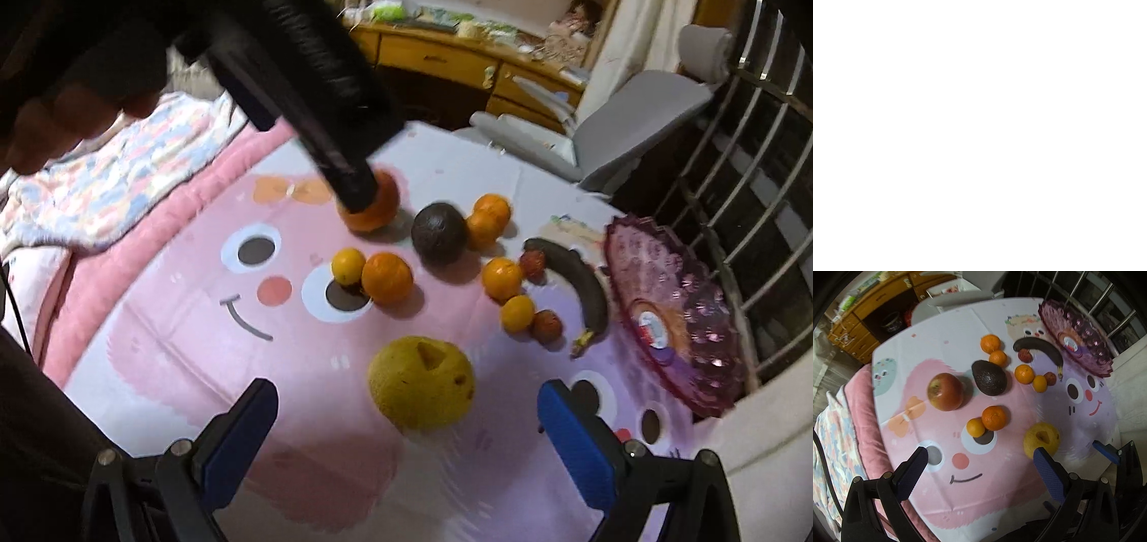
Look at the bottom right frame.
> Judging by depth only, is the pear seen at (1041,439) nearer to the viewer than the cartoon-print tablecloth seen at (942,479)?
yes
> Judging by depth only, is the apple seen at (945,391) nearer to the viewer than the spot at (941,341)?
yes
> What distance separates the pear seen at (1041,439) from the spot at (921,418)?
23.4 cm
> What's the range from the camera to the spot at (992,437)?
24.3 cm
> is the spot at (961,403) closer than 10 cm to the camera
no
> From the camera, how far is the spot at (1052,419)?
24.7 cm
